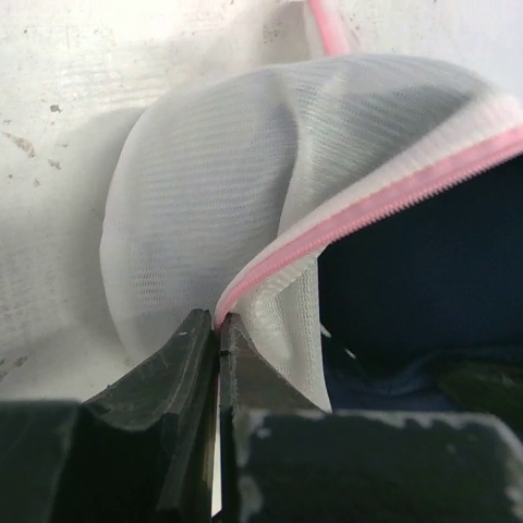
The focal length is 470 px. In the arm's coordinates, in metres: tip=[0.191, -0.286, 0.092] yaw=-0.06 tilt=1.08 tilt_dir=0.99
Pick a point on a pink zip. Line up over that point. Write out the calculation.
Pink zip: pixel (469, 162)
Spot straight below the gripper: (158, 311)
Gap right in the image ≈ 0.019 m
Gap up in the image ≈ 0.043 m
Image right, in the arm's axes = (cos(yaw), sin(yaw)) = (cos(-0.06), sin(-0.06)) = (0.998, -0.060)
Image up, in the arm's axes = (-sin(yaw), cos(yaw)) = (0.060, 0.998)
Move = gap right * image right + gap up * image up = 0.019 * (0.998, -0.060) + 0.043 * (0.060, 0.998) = (0.022, 0.042) m
New position = tip + move = (0.191, -0.286) + (0.022, 0.042) = (0.213, -0.244) m
Length of the move = sqrt(0.022^2 + 0.042^2) = 0.047 m
Already lined up (within 0.02 m)? 0.047 >= 0.02, so no
